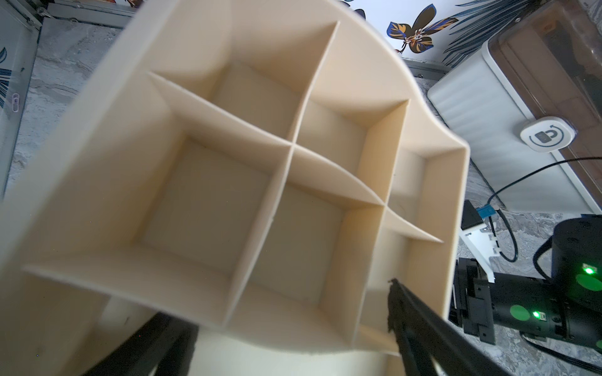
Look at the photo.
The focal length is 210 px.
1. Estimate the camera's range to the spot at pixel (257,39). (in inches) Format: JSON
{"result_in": 4.3}
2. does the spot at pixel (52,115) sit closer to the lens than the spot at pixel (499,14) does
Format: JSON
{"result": true}
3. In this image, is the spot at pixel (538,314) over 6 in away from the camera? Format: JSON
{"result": true}
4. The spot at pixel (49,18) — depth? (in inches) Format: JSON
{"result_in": 12.3}
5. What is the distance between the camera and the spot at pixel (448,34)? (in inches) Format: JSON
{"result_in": 17.1}
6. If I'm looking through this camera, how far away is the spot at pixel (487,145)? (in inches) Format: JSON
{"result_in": 16.3}
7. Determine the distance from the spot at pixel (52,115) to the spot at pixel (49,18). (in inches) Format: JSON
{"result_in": 5.8}
